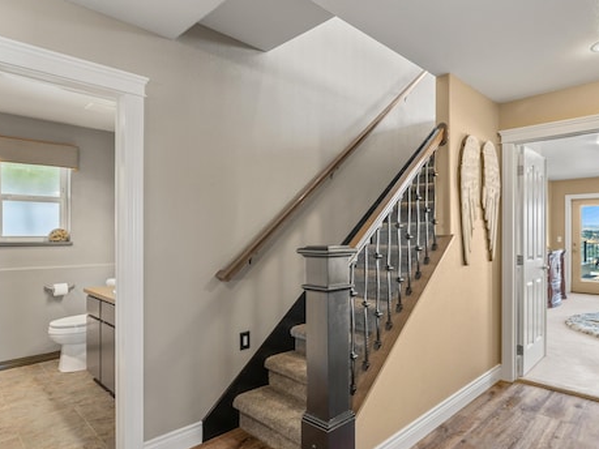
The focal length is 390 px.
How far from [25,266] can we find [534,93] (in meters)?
4.76

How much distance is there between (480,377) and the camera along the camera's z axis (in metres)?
2.86

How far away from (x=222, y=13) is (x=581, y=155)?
5526 millimetres

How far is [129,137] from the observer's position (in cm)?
213

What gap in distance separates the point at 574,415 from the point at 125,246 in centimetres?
300

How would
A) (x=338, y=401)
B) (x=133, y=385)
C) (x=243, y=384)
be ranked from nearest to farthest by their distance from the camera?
(x=338, y=401), (x=133, y=385), (x=243, y=384)

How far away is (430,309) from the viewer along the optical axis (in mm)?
2358

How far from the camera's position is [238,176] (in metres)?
2.58

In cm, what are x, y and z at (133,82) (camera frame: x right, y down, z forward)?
(-83, -72, 213)

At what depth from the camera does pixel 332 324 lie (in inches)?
69.1

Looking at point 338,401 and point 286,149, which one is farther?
point 286,149

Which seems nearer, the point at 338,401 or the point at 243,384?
the point at 338,401

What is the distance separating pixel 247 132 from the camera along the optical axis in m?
2.63

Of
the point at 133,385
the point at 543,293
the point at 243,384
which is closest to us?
the point at 133,385

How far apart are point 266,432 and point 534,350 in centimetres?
255

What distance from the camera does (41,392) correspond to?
10.8ft

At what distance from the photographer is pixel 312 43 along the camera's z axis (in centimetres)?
309

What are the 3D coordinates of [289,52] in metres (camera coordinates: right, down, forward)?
(-0.06, -1.25, 2.91)

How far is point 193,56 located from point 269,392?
209 cm

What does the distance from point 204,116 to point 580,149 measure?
506 cm

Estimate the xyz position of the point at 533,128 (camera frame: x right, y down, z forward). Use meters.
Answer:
(1.86, -0.76, 2.94)

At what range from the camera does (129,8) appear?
6.57ft
